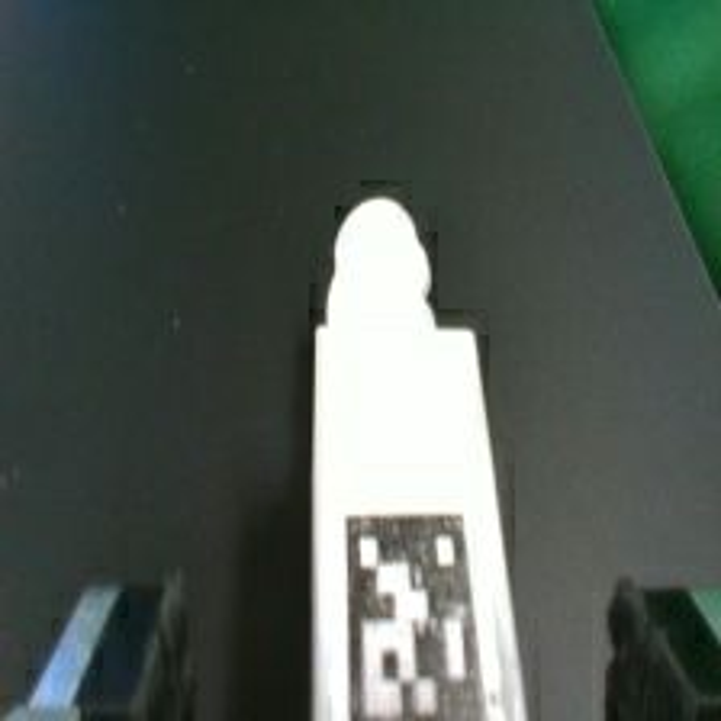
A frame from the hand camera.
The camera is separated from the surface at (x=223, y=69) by 6 in.
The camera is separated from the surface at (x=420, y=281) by 4 in.
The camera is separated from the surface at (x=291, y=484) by 5 in.
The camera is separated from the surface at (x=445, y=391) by 4 in.
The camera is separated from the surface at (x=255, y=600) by 4 in.
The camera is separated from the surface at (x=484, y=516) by 3 in.
